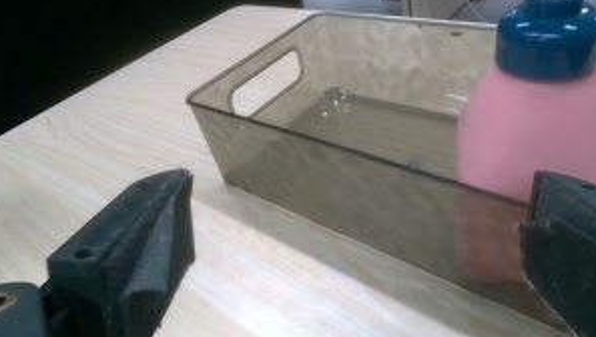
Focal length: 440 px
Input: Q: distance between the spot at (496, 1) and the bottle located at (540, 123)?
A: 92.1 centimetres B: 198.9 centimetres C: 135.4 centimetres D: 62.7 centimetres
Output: B: 198.9 centimetres
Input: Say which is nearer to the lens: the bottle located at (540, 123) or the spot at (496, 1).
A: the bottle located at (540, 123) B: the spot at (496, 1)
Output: A: the bottle located at (540, 123)
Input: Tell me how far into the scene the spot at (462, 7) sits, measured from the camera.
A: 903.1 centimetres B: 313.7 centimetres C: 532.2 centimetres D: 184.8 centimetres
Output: D: 184.8 centimetres
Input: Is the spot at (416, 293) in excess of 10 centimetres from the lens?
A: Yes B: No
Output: A: Yes
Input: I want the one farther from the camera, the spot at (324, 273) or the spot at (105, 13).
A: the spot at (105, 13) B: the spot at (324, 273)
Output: A: the spot at (105, 13)
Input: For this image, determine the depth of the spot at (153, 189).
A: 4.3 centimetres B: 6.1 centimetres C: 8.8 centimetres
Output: C: 8.8 centimetres
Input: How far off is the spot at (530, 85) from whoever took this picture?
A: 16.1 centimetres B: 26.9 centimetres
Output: A: 16.1 centimetres
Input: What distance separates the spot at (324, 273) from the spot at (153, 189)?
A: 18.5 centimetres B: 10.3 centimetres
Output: A: 18.5 centimetres
